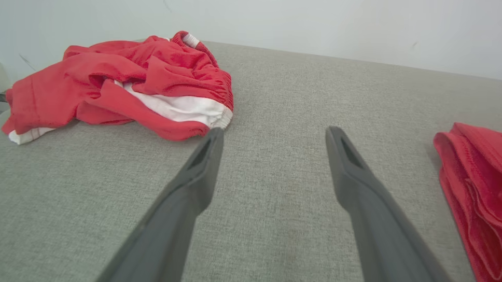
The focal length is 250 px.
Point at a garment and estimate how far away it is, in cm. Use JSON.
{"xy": [154, 82], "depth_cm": 21.6}
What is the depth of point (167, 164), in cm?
21.1
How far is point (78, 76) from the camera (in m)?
0.25
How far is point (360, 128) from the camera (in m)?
0.26
